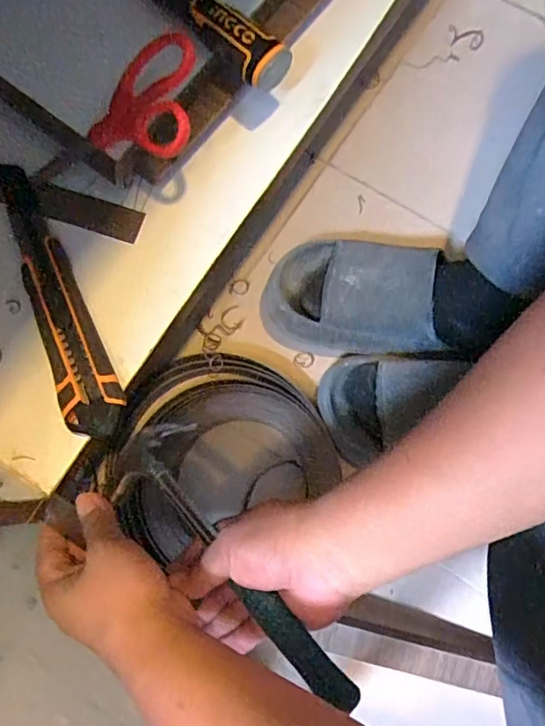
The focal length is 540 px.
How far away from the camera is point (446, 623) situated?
19.67 inches

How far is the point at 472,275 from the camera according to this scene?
463mm

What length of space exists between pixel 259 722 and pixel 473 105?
638 mm

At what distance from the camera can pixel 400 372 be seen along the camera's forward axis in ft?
1.577

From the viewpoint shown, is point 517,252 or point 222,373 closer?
point 517,252

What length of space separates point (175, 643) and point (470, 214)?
501 mm

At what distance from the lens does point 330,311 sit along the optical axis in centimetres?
49.7

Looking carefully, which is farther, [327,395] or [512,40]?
[512,40]

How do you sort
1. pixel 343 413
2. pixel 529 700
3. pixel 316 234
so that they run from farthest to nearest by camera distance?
1. pixel 316 234
2. pixel 343 413
3. pixel 529 700

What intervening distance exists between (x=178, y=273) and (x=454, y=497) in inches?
10.94

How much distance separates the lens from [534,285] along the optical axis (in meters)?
0.441

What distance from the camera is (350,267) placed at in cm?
50.7

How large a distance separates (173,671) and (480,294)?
36.1 centimetres

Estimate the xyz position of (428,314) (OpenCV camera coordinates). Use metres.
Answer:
(0.136, -0.043, 0.473)

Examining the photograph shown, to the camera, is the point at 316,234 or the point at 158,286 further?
the point at 316,234

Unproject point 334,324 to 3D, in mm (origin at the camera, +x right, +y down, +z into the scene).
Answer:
(58, -36, 504)

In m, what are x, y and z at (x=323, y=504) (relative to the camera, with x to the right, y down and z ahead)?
(0.031, 0.085, 0.322)

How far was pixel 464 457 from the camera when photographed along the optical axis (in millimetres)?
265

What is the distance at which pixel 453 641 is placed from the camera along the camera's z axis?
487 millimetres

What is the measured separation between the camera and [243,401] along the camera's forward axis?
1.728ft

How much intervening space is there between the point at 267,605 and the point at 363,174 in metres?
0.453

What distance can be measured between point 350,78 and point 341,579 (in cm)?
40.1

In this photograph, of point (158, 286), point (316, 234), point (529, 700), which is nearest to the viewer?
point (529, 700)
